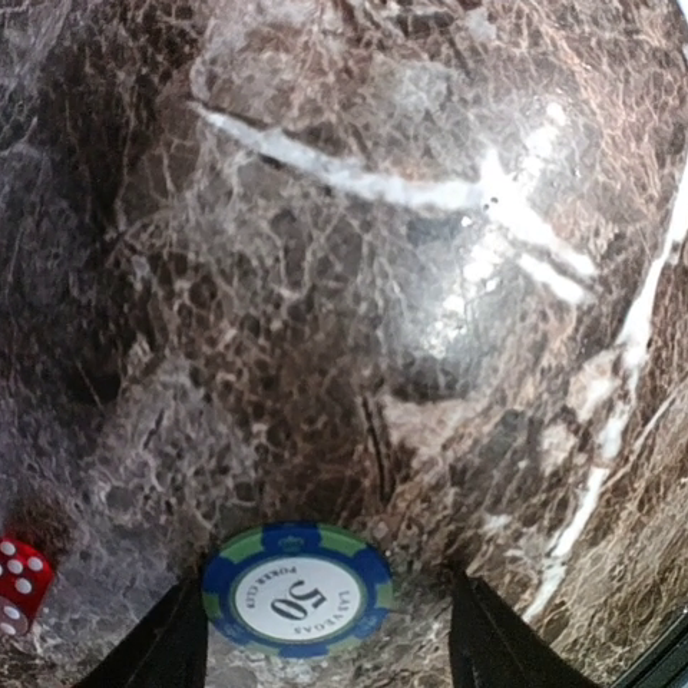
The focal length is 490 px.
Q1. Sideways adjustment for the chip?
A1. left: 0.6 centimetres

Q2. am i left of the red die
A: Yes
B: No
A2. B: No

